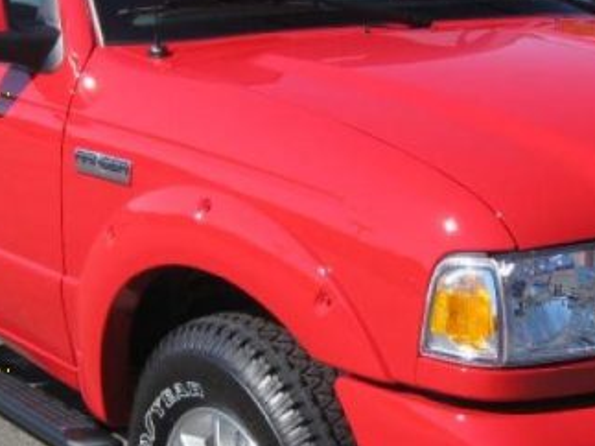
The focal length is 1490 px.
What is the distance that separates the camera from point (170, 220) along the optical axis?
326 centimetres

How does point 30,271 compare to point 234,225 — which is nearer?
point 234,225

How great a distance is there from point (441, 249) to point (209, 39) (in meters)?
1.30

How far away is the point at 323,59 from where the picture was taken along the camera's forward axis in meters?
3.54

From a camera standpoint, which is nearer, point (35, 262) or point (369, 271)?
point (369, 271)

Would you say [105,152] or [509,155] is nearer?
[509,155]

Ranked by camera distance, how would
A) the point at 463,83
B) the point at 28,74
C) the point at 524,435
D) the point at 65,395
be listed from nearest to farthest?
the point at 524,435 → the point at 463,83 → the point at 28,74 → the point at 65,395

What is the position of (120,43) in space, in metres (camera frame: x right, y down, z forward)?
(-0.44, -0.45, 3.75)

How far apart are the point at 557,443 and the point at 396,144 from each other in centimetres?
69

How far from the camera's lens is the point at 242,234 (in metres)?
3.06

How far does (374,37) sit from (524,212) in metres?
1.19

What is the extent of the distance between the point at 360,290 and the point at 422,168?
10.4 inches

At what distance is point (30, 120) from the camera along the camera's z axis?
151 inches

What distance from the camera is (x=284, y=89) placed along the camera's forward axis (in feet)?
10.8

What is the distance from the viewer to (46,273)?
12.7 ft

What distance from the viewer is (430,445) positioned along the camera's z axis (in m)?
2.68

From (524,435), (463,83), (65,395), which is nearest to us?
(524,435)

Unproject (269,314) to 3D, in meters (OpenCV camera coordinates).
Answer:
(-0.06, 0.20, 3.20)

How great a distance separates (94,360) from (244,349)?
27.6 inches

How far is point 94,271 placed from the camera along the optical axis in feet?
11.6

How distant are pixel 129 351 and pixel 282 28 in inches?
36.6

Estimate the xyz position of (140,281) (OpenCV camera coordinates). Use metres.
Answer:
(-0.36, 0.13, 3.46)

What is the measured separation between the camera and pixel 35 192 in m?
3.86
